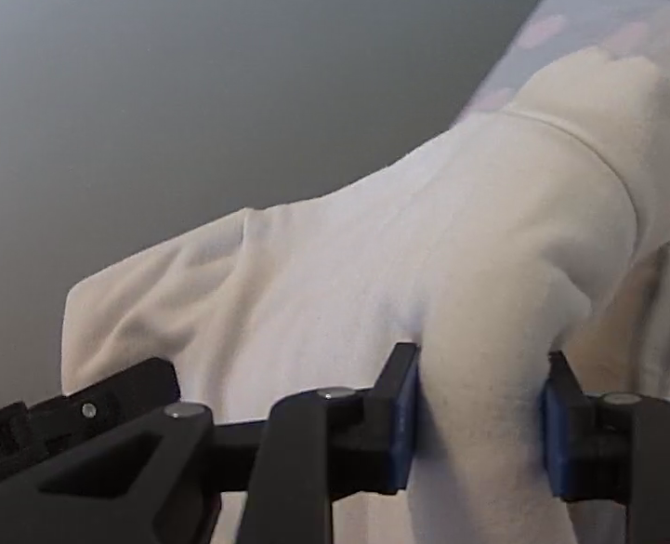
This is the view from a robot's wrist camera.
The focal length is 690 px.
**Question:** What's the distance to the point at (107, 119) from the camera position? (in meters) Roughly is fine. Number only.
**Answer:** 1.41

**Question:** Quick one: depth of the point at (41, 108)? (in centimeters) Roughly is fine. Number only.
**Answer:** 134

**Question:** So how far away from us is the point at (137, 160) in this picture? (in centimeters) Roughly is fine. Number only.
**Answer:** 145

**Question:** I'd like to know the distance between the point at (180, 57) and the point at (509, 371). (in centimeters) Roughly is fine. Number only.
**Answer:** 149

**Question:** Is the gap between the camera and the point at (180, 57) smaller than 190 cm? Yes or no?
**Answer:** yes

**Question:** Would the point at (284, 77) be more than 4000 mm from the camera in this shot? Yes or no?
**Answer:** no

